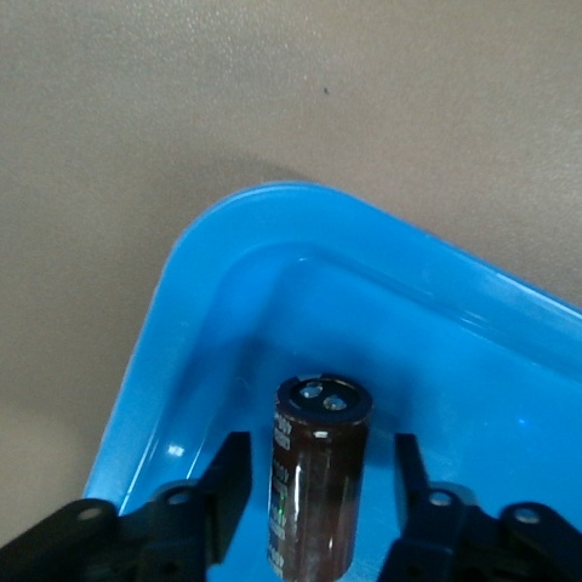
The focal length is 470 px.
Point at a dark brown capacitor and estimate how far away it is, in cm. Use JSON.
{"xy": [324, 411], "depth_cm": 13.3}
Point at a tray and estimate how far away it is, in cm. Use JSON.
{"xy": [529, 400], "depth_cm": 15.4}
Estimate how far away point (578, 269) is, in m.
0.142
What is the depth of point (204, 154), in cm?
13.9
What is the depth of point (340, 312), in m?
0.148
